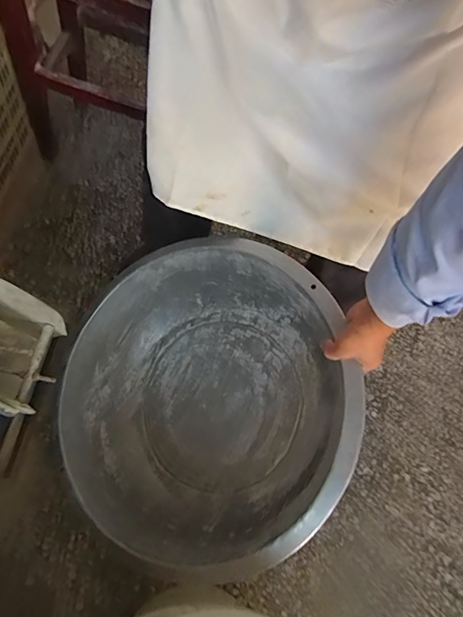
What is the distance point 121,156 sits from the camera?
1.17 m

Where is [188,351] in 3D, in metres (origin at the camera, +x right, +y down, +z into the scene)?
(-0.086, 0.089, 0.835)

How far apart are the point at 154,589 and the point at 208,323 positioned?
50.8 cm

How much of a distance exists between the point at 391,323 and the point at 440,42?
324mm

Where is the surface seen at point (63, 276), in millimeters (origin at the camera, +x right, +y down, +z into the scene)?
(-394, -74, 976)

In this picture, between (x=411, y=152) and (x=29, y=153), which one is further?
(x=29, y=153)

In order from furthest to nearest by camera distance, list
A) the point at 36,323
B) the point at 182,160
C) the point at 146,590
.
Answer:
the point at 146,590 → the point at 182,160 → the point at 36,323

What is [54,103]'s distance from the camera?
1.14m

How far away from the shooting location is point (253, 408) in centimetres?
75.9

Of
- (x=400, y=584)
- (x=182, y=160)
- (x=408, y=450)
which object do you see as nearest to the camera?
(x=182, y=160)

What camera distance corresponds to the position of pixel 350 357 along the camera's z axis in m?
0.55

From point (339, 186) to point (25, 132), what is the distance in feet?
2.80

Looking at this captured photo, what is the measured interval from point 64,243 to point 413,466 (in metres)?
0.97

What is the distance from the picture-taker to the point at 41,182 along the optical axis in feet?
3.53

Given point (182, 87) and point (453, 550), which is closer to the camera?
point (182, 87)

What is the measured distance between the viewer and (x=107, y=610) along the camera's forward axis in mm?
698

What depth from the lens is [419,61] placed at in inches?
20.59

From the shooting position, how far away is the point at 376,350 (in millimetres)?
538

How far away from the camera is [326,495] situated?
1.752ft

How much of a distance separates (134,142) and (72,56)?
245mm

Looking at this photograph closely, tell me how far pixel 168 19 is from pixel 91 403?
616 mm

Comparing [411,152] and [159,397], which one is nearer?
[411,152]

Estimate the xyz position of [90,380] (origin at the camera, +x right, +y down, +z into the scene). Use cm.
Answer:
(-27.3, 14.1, 78.9)
